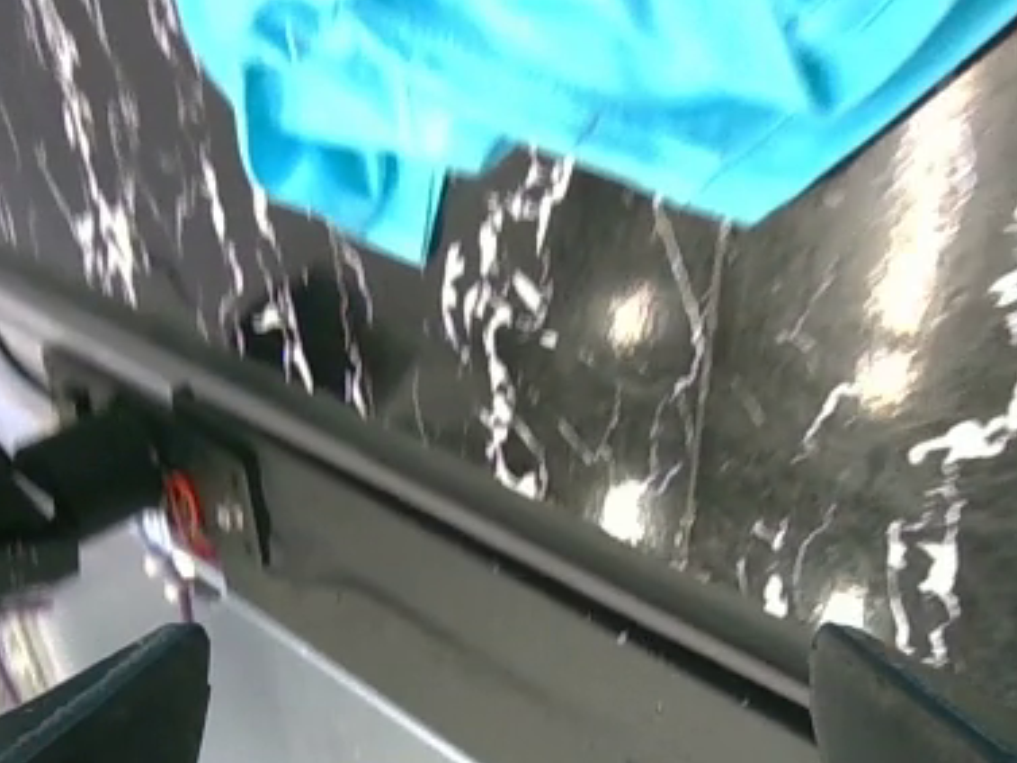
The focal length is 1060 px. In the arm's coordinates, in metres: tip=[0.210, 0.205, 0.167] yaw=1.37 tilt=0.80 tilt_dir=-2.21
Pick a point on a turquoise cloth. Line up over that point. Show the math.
Turquoise cloth: pixel (702, 20)
Where the gripper would land: (969, 318)
Gap right in the picture ≈ -0.059 m
Gap up in the picture ≈ 0.063 m
Picture right, in the arm's axes = (cos(yaw), sin(yaw)) = (cos(1.37), sin(1.37)) = (0.199, 0.980)
Picture up, in the arm's axes = (-sin(yaw), cos(yaw)) = (-0.980, 0.199)
Move = gap right · picture right + gap up · picture up = -0.059 · (0.199, 0.980) + 0.063 · (-0.980, 0.199) = (-0.073, -0.045) m
Target = tip + move = (0.210, 0.205) + (-0.073, -0.045) = (0.137, 0.160) m
Distance to move = √((-0.073)² + (-0.045)²) = 0.086 m
Lined up already (within 0.02 m)? 0.086 ≥ 0.02, so no
